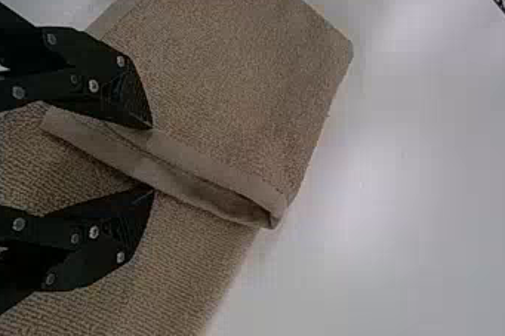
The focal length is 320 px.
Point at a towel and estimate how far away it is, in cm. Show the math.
Location: (240, 56)
Opposite edges: (95, 23), (319, 134)
Apparent span = √((319 - 95)² + (134 - 23)²) = 250 px
Real span ≈ 17.9 cm
Distance from the camera = focal length · real span / apparent span = 320 · 17.9 / 250 = 22.9 cm
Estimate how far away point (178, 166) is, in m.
0.208
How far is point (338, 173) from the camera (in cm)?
27.9
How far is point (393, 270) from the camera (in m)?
0.282
